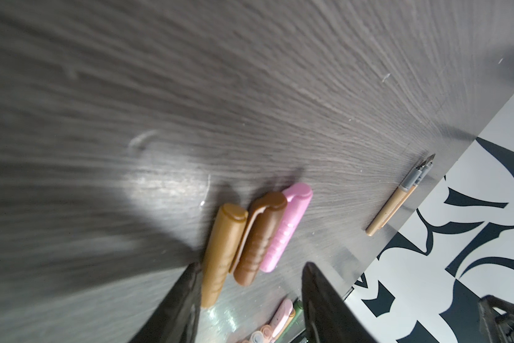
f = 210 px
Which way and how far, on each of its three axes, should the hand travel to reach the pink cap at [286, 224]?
right by 2.1 cm, up by 0.6 cm and forward by 2.4 cm
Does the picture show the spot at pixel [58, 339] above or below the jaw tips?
below
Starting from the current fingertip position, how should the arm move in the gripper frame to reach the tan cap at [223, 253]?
left by 1.1 cm, up by 1.3 cm and forward by 0.2 cm
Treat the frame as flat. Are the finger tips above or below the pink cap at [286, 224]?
below
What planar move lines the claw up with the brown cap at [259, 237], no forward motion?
right by 0.6 cm and up by 0.8 cm
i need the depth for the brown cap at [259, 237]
10.4 cm
